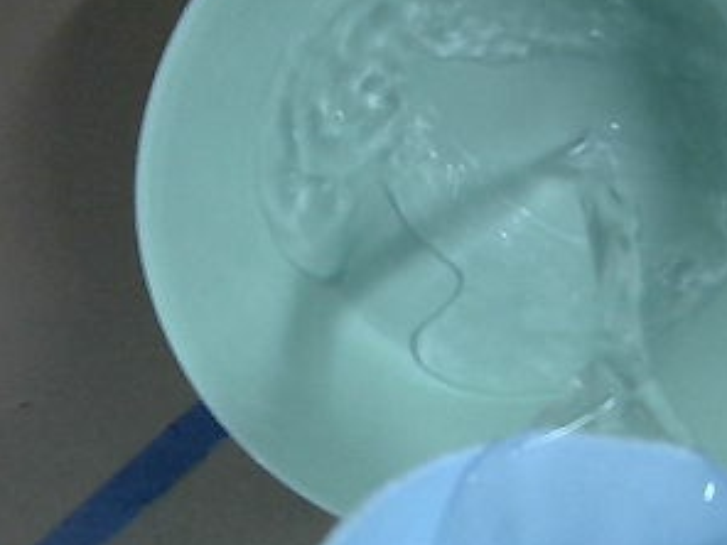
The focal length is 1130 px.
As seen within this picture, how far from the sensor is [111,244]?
9.08 inches

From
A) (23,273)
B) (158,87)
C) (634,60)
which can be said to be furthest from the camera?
(23,273)

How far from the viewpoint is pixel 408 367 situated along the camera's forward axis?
22.4 centimetres

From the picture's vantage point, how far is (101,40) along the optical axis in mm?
220

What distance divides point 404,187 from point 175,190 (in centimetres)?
4.9

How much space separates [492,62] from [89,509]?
0.418ft

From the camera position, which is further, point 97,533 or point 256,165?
point 97,533

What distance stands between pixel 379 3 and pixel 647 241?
0.067 metres

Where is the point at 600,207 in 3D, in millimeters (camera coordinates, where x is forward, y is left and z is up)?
(214, -45, 12)

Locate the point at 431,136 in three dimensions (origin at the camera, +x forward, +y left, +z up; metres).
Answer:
(0.213, -0.013, 0.026)

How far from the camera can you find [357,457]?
0.676 feet

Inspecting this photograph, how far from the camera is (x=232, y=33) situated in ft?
0.591

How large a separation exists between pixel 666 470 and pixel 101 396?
0.414 ft

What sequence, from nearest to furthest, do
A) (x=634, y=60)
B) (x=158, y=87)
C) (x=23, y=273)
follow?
(x=158, y=87) → (x=634, y=60) → (x=23, y=273)

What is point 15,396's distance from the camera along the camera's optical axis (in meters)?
0.242

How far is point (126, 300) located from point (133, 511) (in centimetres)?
4.7

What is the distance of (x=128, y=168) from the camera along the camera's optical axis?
226mm

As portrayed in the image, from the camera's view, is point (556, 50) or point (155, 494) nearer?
point (556, 50)

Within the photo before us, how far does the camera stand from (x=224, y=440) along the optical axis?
0.240 metres

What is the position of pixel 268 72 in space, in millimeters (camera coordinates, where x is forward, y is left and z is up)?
(200, 16, 35)

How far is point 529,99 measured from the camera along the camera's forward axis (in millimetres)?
210

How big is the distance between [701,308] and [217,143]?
9.5cm

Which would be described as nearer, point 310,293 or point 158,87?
point 158,87
